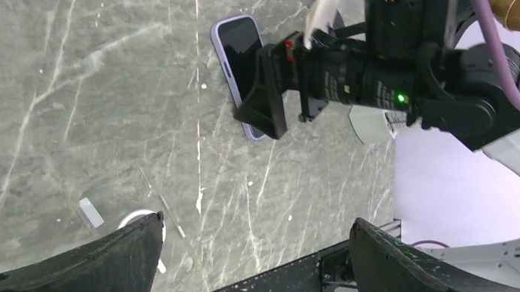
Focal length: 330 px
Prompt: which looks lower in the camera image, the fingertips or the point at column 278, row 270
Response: In the camera image, the point at column 278, row 270 appears lower than the fingertips.

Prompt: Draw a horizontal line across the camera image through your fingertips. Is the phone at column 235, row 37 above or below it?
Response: In the camera image, the phone at column 235, row 37 is above the fingertips.

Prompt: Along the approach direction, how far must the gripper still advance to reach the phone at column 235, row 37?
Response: Around 12 in to go.

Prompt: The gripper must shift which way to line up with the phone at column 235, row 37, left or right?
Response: For the phone at column 235, row 37, it's left.

